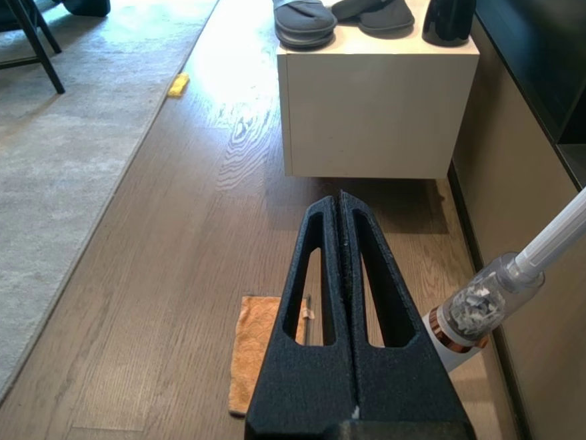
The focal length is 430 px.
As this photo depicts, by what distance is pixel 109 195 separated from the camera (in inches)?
44.85

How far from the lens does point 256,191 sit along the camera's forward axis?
1.14 metres

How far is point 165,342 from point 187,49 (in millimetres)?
1347

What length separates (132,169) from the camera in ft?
4.01

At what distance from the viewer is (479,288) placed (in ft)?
1.82

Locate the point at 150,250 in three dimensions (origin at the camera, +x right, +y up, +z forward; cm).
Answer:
(-34.0, -7.1, 100.7)

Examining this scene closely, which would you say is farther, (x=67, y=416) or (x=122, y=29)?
(x=122, y=29)

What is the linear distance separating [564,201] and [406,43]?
1.415 feet

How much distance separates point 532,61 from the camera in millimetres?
705

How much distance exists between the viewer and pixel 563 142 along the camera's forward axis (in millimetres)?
618

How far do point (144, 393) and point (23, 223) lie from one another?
23.58 inches

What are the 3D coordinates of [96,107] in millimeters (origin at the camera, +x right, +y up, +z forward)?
(-678, 386, 1464)

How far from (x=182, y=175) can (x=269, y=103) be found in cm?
44.5

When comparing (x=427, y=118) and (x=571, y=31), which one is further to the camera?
(x=427, y=118)

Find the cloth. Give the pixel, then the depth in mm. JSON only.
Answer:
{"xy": [254, 348], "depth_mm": 815}

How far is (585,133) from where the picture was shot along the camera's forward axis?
1.979ft

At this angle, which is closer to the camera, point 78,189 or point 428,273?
point 428,273

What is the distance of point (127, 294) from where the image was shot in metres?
0.92
